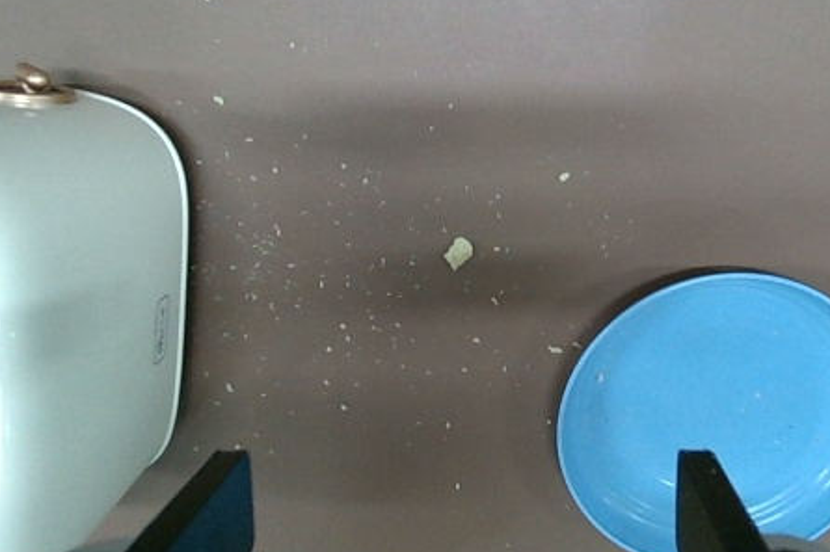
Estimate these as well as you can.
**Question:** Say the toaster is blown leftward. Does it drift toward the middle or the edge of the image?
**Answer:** the edge

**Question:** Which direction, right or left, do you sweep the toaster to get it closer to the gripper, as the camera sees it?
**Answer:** right

